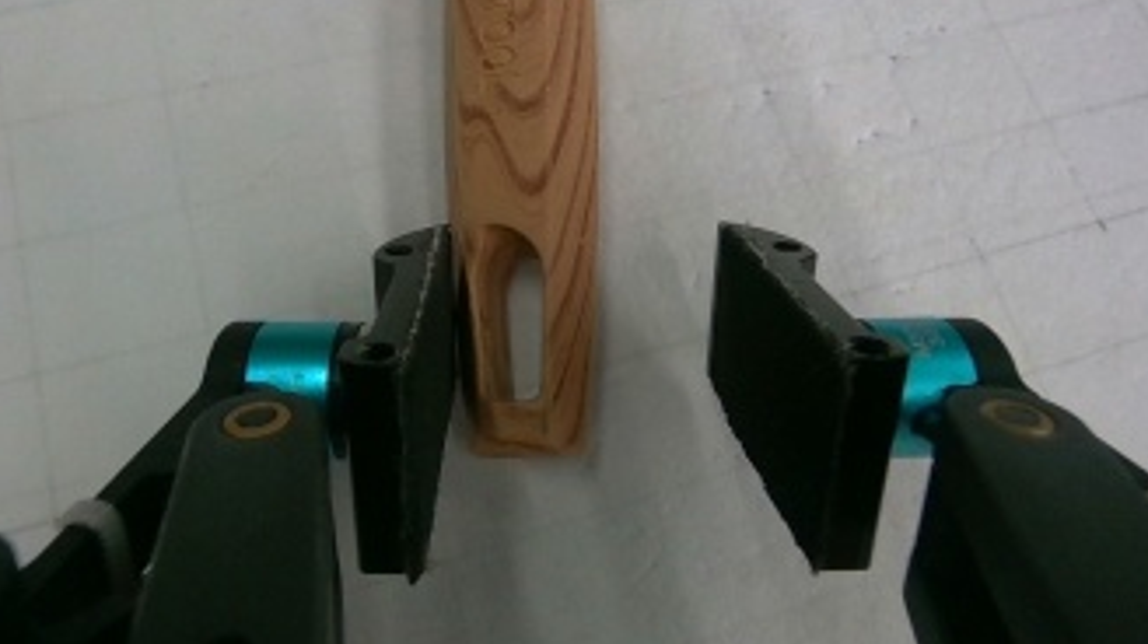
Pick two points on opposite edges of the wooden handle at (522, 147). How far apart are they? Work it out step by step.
Actual span ≈ 2.0 cm
Edges: (449, 147), (596, 147)
Apparent span = 596 - 449 = 147 px
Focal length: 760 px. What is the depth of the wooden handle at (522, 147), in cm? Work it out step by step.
Depth = focal length · actual span / apparent span = 760 · 2.0 / 147 = 10.3 cm
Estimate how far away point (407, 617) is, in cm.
10.0
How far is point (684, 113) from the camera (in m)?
0.126
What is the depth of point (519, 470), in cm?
10.7
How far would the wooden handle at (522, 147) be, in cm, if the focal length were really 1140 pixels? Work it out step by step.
Depth = focal length · actual span / apparent span = 1140 · 2.0 / 147 = 15.5 cm
